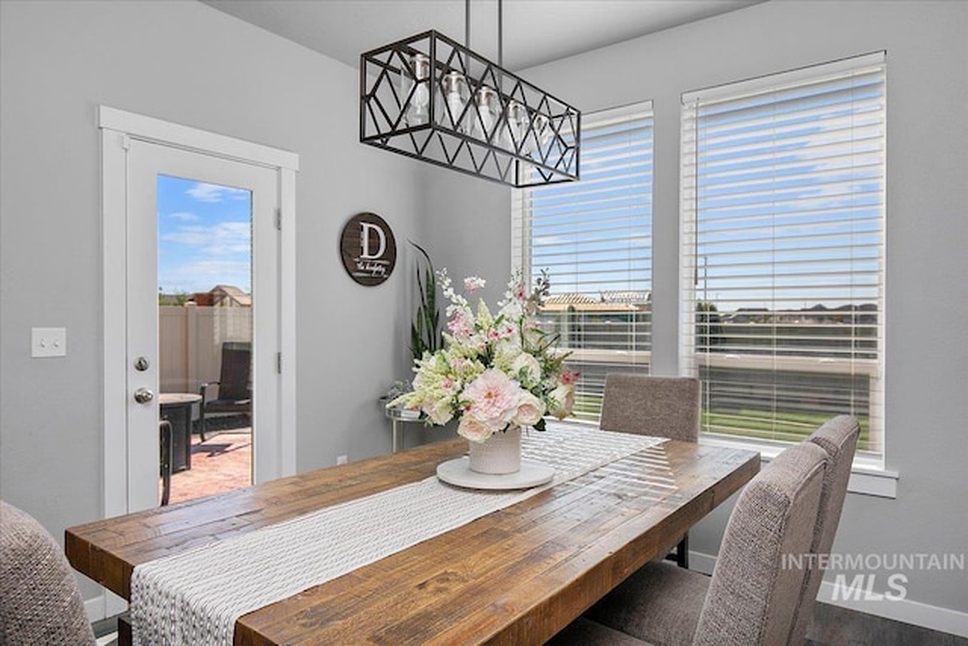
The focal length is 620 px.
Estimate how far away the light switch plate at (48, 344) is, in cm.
245.5
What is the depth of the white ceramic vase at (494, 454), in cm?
176.0
